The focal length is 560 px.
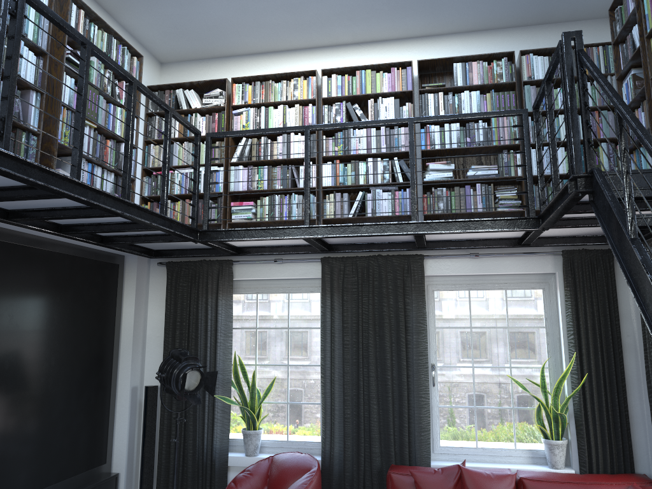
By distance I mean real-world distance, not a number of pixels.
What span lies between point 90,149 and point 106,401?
2.28 meters

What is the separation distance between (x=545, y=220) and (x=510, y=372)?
69.7 inches

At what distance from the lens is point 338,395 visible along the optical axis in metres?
4.93

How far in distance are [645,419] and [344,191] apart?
10.3 ft

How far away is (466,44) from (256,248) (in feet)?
9.21

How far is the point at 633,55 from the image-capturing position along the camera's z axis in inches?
153

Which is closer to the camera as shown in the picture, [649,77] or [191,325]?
[649,77]

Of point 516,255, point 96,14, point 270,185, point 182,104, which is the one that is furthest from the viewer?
point 182,104

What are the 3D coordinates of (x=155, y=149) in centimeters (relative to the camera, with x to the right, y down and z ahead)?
(-169, -71, 558)

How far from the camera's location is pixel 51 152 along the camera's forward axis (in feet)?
12.7

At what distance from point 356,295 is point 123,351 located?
88.1 inches

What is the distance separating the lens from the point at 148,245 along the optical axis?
529 cm

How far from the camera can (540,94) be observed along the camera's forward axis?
12.8 ft

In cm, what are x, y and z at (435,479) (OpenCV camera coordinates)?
(82, 194, 425)

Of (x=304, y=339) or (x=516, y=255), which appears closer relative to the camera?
(x=516, y=255)

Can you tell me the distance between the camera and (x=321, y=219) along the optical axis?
16.6 feet

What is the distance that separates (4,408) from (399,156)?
367 cm

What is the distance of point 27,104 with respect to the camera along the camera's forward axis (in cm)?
366

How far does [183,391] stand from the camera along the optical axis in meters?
4.37

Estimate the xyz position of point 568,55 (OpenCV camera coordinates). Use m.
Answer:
(1.34, -0.92, 3.11)

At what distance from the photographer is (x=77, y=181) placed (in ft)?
9.93

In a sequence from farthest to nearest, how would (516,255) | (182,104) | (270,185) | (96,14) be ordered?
(182,104) > (270,185) > (516,255) > (96,14)

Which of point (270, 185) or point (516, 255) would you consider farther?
point (270, 185)
